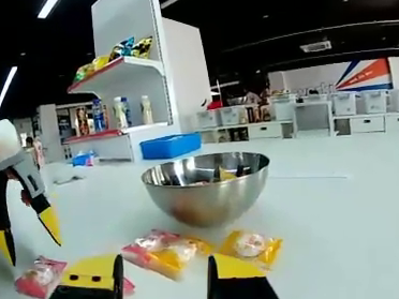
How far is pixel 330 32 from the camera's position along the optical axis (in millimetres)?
4511

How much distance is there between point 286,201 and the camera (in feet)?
1.244

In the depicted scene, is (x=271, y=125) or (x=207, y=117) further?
(x=207, y=117)

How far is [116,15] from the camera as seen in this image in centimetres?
139.9

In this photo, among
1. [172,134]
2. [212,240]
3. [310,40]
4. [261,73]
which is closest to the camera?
[212,240]

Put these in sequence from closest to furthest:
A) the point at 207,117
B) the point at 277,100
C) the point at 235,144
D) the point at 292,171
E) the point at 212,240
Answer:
the point at 212,240
the point at 292,171
the point at 235,144
the point at 277,100
the point at 207,117

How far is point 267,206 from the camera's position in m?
0.377

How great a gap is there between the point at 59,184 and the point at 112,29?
126.4cm

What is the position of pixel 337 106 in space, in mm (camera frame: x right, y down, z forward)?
(1414, -419, 1962)

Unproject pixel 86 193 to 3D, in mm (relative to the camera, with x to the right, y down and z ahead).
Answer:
(-326, 131, 593)

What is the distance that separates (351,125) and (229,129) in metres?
1.527

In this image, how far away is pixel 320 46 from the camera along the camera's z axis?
530.0cm

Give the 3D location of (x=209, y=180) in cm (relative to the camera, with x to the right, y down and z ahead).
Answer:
(2.0, 5.8, 41.9)

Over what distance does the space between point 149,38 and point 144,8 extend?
0.810 ft

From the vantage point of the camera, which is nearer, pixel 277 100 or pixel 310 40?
pixel 277 100

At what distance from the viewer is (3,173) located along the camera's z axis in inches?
8.73

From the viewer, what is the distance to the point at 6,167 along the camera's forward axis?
0.731 ft

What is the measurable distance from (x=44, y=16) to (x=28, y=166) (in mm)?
2978

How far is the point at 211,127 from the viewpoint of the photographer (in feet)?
9.830

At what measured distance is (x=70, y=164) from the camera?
1299 millimetres

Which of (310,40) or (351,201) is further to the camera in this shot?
(310,40)

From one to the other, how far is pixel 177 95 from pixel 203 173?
2.768 metres

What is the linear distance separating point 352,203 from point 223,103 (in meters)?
2.826
